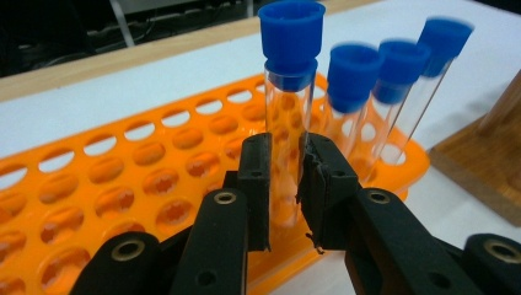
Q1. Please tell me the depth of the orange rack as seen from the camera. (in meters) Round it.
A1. 0.13 m

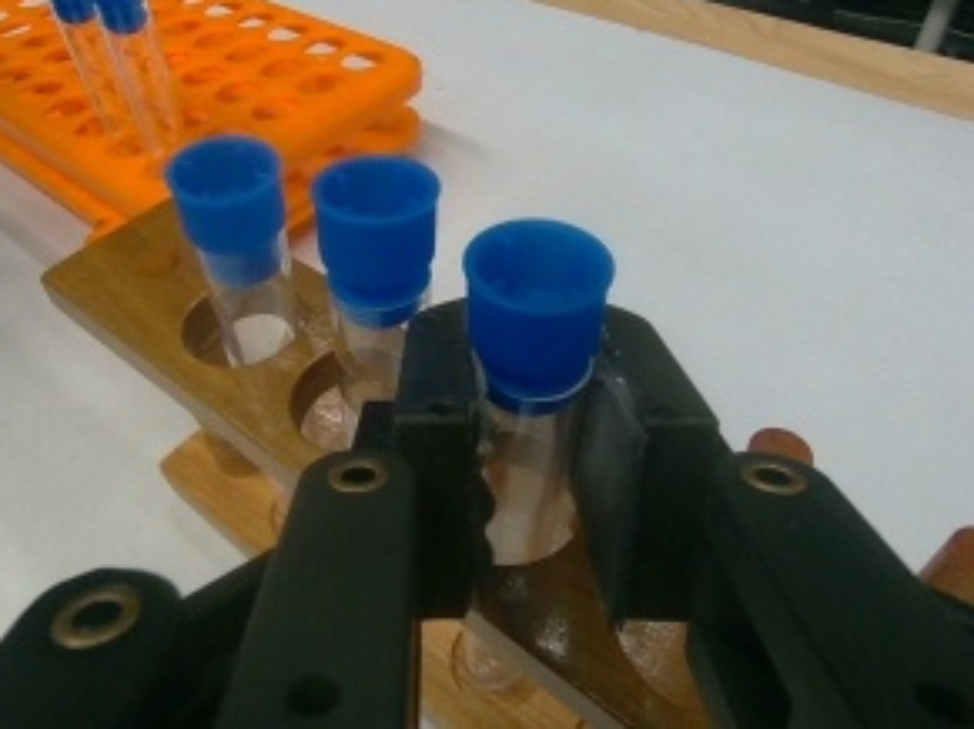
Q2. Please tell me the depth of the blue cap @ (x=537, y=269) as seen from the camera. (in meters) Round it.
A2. 0.07 m

